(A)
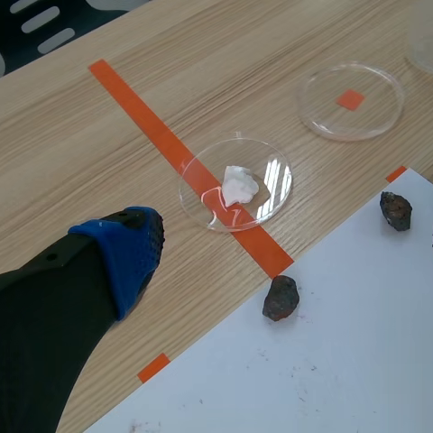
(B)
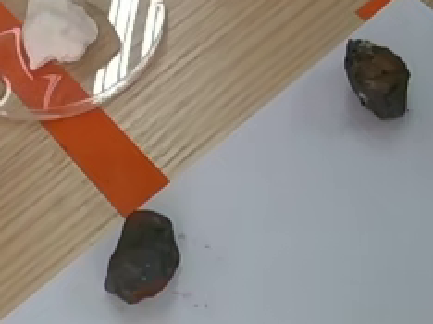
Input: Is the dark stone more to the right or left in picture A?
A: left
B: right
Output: B
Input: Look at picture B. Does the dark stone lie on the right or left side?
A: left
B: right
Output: A
